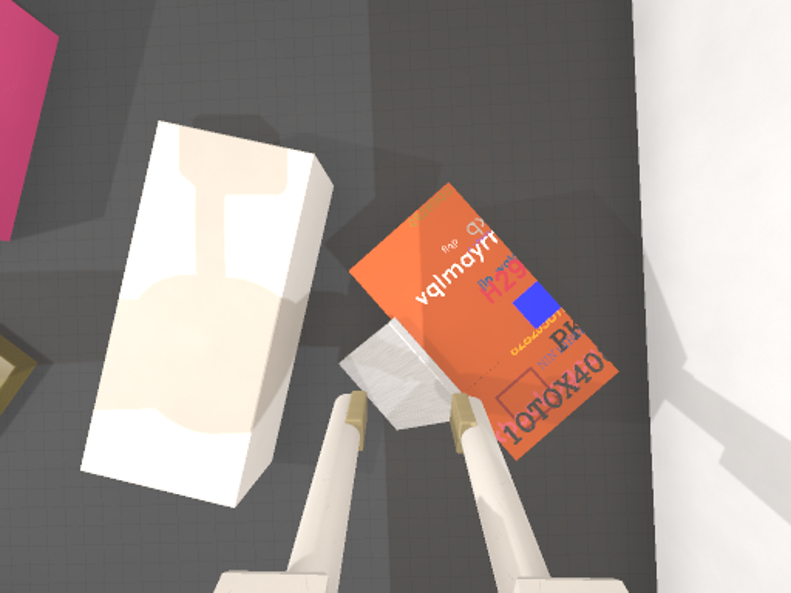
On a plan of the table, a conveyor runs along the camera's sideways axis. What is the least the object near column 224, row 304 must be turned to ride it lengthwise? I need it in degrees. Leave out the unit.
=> 77
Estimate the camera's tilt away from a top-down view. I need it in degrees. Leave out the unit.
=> 1
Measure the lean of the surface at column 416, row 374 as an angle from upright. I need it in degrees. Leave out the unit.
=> 39
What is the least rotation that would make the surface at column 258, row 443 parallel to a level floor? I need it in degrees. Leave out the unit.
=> 90
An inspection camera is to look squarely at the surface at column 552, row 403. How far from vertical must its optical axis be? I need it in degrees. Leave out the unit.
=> 0
